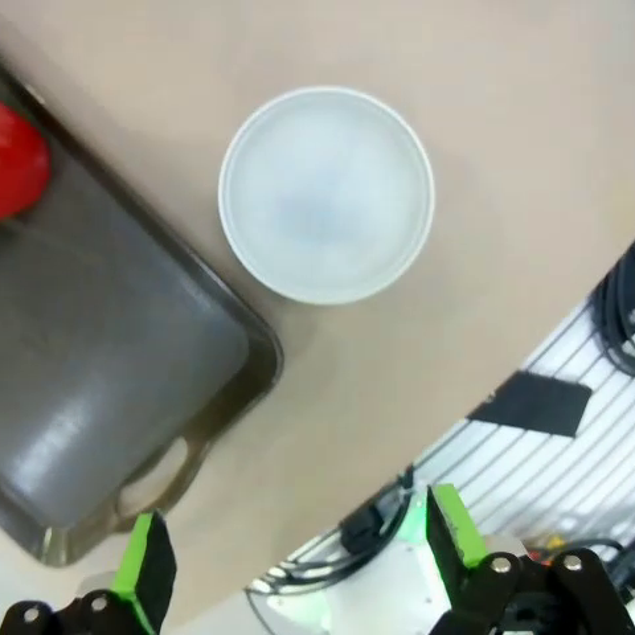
the white bowl @ (326, 195) real width	5 inches.
the tray @ (50, 398)-the white bowl @ (326, 195) closer to camera	The white bowl.
